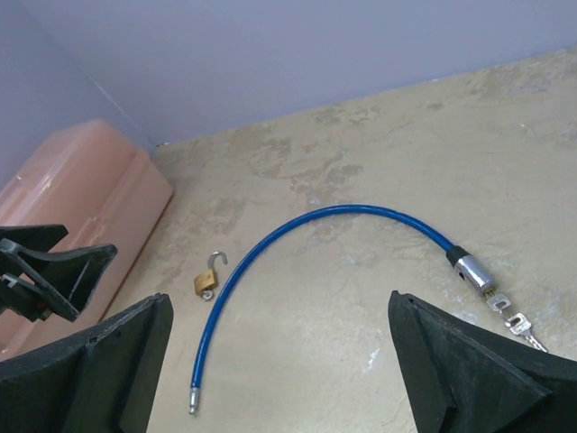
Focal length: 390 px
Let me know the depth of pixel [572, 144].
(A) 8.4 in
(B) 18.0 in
(B) 18.0 in

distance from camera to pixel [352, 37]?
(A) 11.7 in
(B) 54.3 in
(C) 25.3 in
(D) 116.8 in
(C) 25.3 in

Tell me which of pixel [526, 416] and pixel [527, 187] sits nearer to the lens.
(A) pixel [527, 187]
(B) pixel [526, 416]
(B) pixel [526, 416]

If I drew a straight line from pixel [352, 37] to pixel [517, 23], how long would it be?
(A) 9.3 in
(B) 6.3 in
(A) 9.3 in

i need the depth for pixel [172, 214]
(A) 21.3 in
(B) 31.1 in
(B) 31.1 in

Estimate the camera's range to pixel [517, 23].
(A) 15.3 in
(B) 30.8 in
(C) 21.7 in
(C) 21.7 in

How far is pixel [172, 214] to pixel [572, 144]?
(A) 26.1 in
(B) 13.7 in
(A) 26.1 in

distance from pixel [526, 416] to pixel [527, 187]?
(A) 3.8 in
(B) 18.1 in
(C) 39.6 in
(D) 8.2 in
(B) 18.1 in

